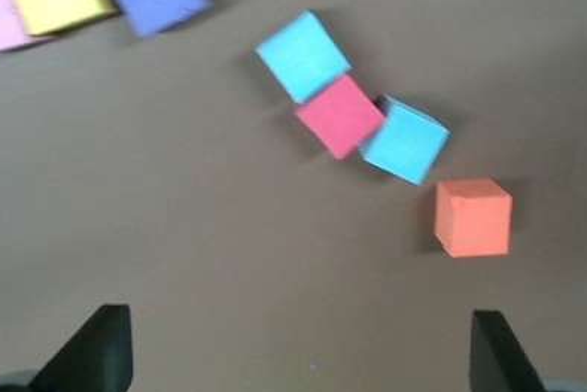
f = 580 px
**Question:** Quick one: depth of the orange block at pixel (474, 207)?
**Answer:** Approx. 56.4 cm

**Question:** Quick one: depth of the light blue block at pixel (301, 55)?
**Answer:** Approx. 51.9 cm

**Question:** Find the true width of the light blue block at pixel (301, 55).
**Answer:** Approx. 5.9 cm

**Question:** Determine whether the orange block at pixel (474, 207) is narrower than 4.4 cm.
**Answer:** No

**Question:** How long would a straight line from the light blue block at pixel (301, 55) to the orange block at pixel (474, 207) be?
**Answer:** Approx. 22.3 cm

